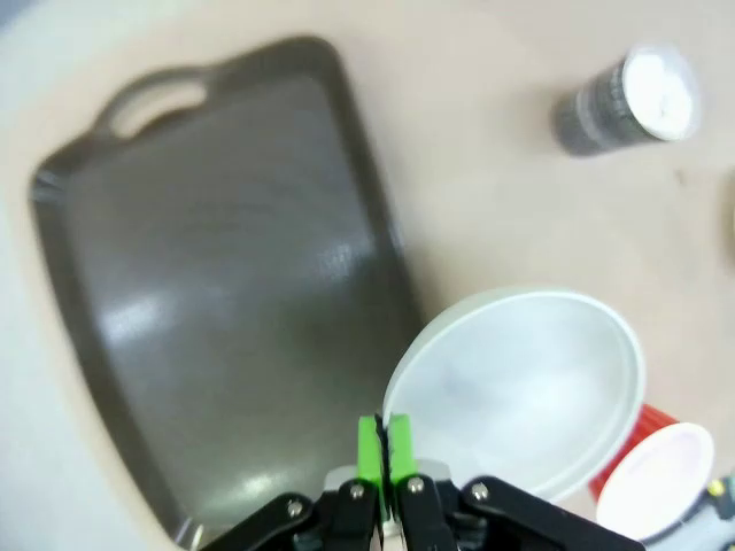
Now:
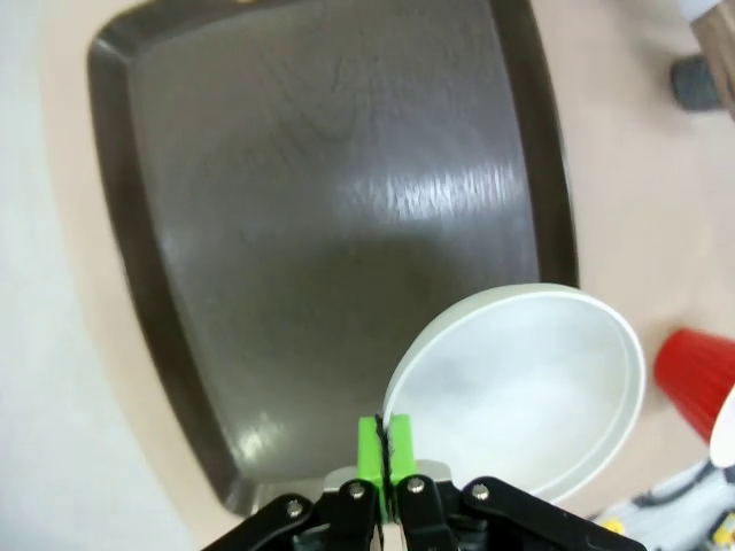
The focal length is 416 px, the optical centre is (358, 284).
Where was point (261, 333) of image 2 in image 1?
[179, 411]
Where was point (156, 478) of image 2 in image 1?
[127, 521]
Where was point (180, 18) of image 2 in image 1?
[87, 160]
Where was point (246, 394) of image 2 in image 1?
[178, 458]
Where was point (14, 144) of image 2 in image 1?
out of view
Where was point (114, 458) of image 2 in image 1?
[94, 503]
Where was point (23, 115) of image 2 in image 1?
out of view
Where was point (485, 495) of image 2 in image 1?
on the gripper
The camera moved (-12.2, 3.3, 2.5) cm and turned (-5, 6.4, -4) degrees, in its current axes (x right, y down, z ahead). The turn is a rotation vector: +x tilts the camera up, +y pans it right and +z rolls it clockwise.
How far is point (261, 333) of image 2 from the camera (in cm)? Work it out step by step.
In image 1: (179, 411)
Lens distortion: too large to triangulate
Depth ~ 27.3 cm
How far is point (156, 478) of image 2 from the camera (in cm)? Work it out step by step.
In image 1: (127, 521)
Lens distortion: too large to triangulate
Depth ~ 30.1 cm
